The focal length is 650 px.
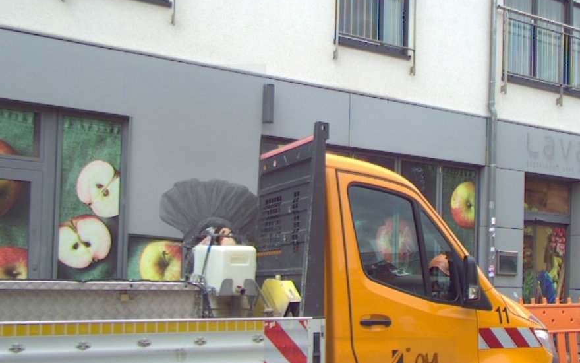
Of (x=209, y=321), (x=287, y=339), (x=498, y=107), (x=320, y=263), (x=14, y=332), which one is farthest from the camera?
(x=498, y=107)

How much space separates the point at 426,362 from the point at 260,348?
4.22 feet

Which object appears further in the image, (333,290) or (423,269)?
(423,269)

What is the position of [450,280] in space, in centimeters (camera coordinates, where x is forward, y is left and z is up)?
(442, -111, -66)

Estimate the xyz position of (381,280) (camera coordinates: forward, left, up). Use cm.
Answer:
(402, -58, -60)

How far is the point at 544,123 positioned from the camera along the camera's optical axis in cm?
1166

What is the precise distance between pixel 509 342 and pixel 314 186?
6.40 feet

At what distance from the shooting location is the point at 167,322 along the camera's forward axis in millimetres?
3324

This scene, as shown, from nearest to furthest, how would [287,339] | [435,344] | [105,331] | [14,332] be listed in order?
[14,332] → [105,331] → [287,339] → [435,344]

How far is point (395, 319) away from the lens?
13.4ft

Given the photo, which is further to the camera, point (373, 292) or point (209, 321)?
point (373, 292)

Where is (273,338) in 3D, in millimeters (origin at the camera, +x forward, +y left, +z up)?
(3614, 92, -856)

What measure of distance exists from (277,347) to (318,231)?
74 cm

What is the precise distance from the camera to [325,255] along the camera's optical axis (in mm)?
3916

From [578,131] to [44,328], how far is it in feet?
36.5

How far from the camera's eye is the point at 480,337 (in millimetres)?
4497

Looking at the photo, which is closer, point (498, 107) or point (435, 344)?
point (435, 344)

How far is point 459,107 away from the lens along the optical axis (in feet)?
35.6

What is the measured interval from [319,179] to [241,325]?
104 cm

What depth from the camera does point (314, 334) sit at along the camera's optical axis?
3717 mm

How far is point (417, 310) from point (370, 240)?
23.1 inches

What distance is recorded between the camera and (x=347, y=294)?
12.9ft

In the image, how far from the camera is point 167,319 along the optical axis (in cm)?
333
